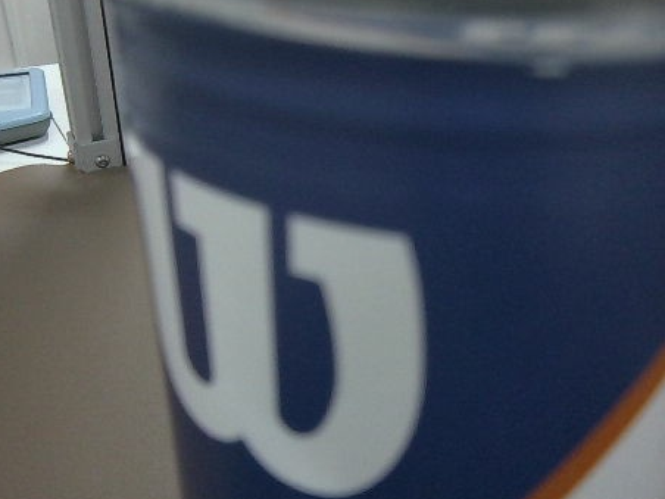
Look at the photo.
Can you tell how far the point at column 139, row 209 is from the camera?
18.1 in.
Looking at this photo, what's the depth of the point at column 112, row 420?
11.8 in.
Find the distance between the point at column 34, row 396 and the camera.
12.3 in.
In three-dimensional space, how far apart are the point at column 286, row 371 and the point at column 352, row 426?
0.7 in.
